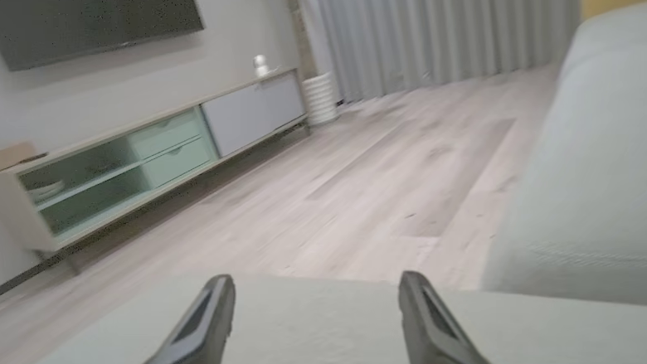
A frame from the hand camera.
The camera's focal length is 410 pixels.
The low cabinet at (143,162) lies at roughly 201.7 cm from the camera.
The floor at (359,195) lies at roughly 170.2 cm from the camera.
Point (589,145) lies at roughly 59.6 cm from the camera.
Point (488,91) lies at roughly 287.1 cm from the camera.
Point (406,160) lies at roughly 195.8 cm from the camera.
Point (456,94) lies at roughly 307.1 cm from the camera.
